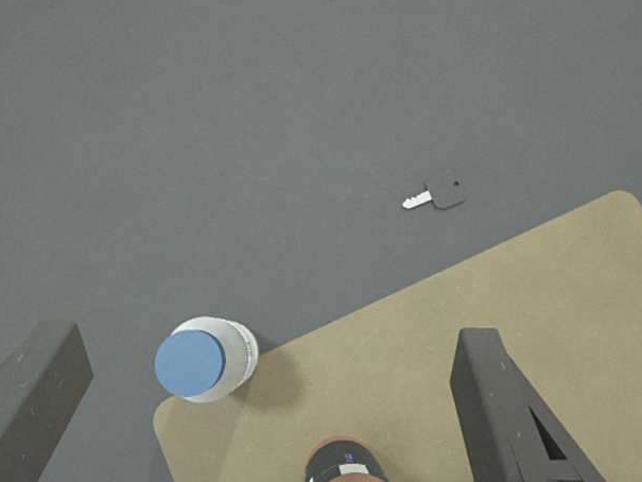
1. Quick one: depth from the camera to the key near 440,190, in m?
Approximately 0.375 meters.
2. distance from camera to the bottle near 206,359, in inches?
Maybe 9.1 inches.
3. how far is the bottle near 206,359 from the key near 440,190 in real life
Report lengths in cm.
About 22.1 centimeters.
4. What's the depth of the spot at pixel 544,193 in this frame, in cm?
Maybe 38.1 centimeters.
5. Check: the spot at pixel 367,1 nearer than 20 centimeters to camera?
No.
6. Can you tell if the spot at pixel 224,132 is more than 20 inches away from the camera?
No.
